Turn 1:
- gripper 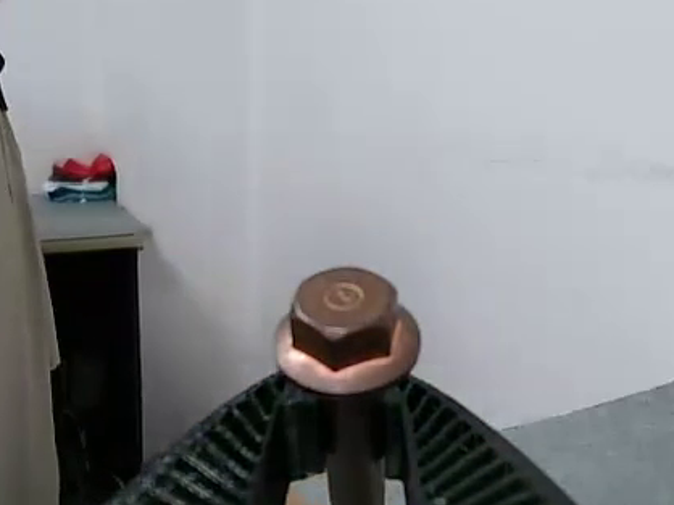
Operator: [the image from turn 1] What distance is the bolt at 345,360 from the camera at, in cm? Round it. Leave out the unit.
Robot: 12
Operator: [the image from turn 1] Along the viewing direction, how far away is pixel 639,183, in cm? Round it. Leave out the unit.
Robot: 78
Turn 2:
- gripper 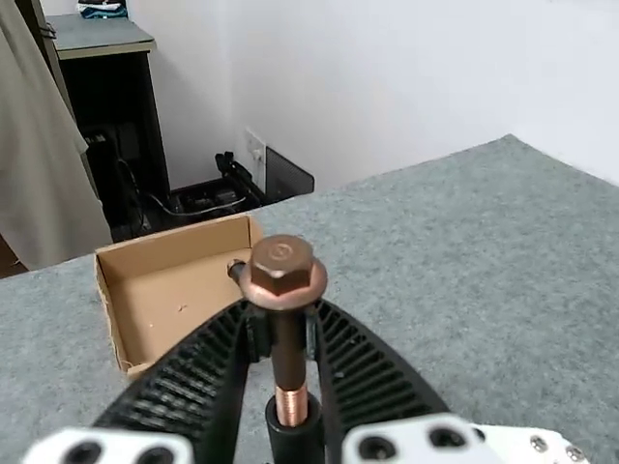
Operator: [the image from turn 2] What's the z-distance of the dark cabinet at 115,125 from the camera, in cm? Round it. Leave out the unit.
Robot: 162
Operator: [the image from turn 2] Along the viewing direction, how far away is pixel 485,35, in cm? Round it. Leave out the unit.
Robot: 69
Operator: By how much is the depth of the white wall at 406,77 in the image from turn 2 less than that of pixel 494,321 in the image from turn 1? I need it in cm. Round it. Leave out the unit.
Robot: 15
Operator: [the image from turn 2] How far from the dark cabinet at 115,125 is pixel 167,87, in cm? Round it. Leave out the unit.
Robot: 24
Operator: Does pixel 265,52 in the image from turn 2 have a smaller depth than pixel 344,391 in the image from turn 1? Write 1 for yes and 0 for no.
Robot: 0
